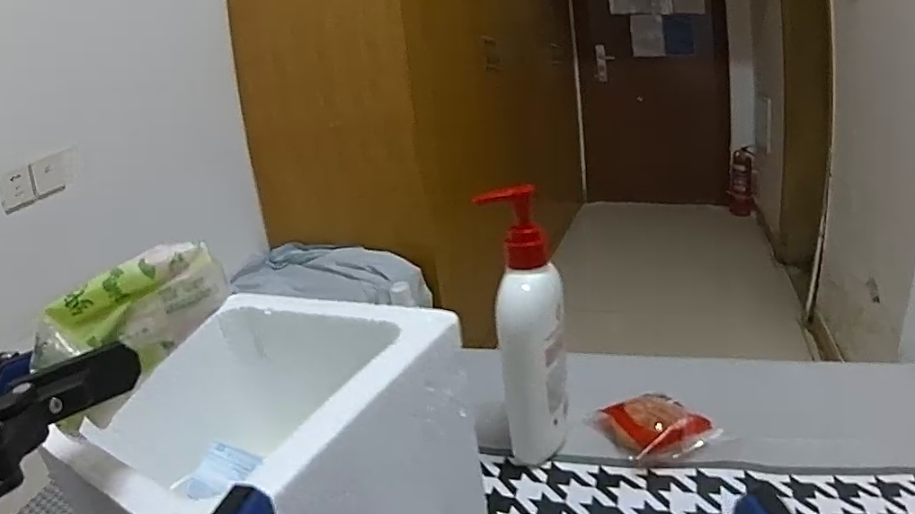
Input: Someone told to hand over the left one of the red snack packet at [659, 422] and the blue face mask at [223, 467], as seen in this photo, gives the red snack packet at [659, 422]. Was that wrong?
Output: Yes.
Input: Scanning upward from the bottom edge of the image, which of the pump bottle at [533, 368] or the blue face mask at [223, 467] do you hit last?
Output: The pump bottle.
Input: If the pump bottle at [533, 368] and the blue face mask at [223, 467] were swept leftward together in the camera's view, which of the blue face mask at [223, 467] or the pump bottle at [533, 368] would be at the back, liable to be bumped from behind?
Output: The pump bottle.
